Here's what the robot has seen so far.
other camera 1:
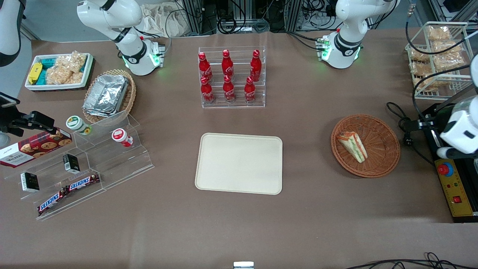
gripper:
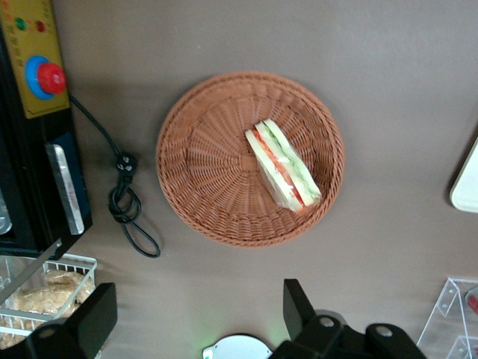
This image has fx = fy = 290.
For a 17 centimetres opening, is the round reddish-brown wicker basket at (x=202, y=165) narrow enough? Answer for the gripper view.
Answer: no
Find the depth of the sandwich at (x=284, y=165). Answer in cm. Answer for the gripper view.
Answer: 41.0 centimetres
